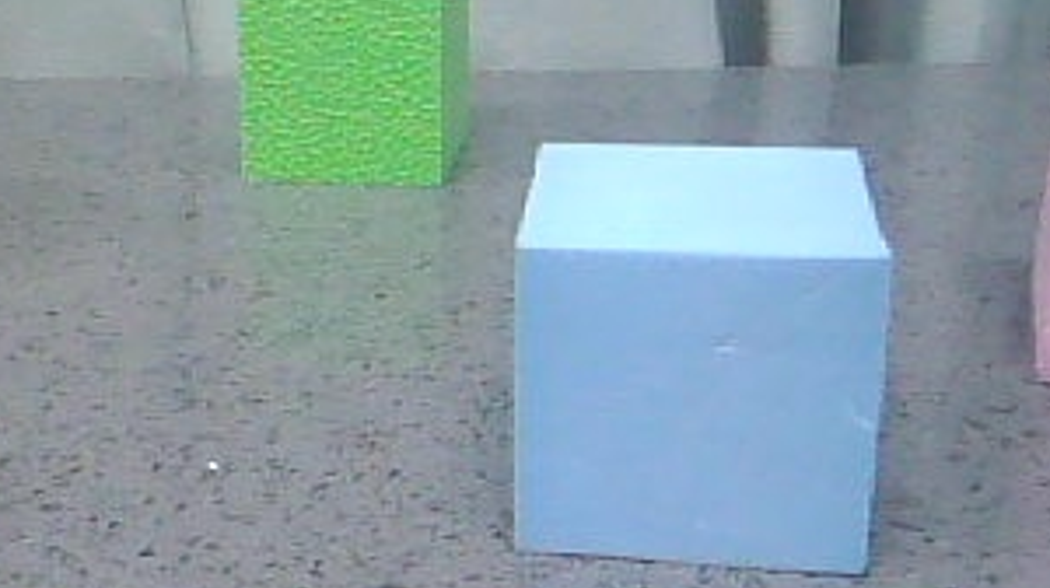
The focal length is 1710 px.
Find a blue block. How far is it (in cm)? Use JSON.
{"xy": [701, 285], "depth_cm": 28.6}
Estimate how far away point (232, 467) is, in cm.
34.6
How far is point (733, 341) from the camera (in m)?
0.289
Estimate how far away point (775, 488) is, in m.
0.298
